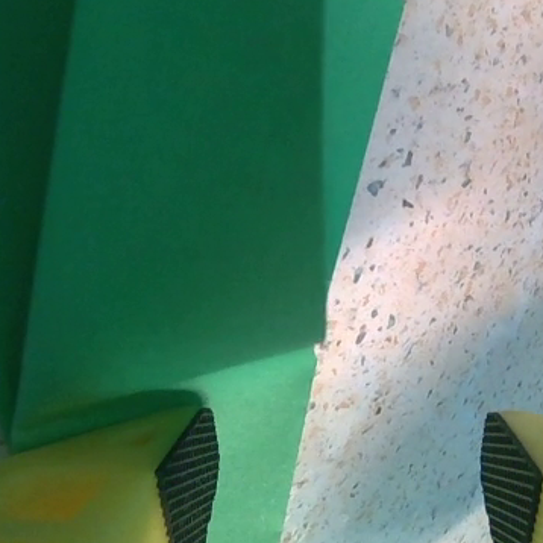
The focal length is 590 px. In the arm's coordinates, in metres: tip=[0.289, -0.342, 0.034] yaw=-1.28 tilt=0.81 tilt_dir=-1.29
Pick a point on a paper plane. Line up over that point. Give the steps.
Paper plane: pixel (175, 144)
Spot straight below the gripper: (272, 377)
Gap right in the picture ≈ -0.012 m
Gap up in the picture ≈ 0.046 m
Picture right, in the arm's axes = (cos(yaw), sin(yaw)) = (cos(-1.28), sin(-1.28)) = (0.287, -0.958)
Picture up, in the arm's axes = (-sin(yaw), cos(yaw)) = (0.958, 0.287)
Move = gap right × picture right + gap up × picture up = -0.012 × (0.287, -0.958) + 0.046 × (0.958, 0.287) = (0.041, 0.025) m
New position = tip + move = (0.289, -0.342) + (0.041, 0.025) = (0.330, -0.317) m
Length of the move = √(0.041² + 0.025²) = 0.048 m
Lined up before moving (within 0.02 m)? 0.048 ≥ 0.02, so no
